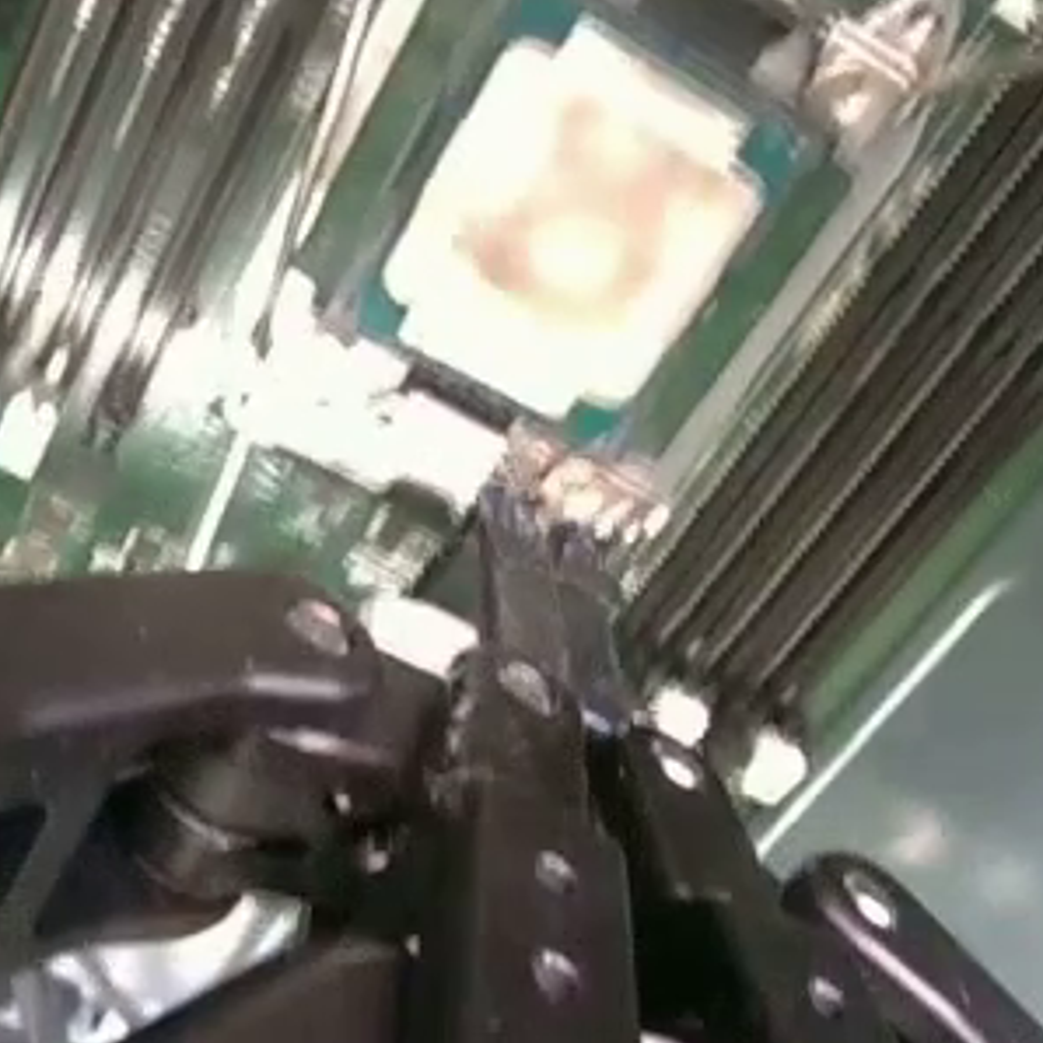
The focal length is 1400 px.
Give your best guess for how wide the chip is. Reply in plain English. About 0.043 metres.
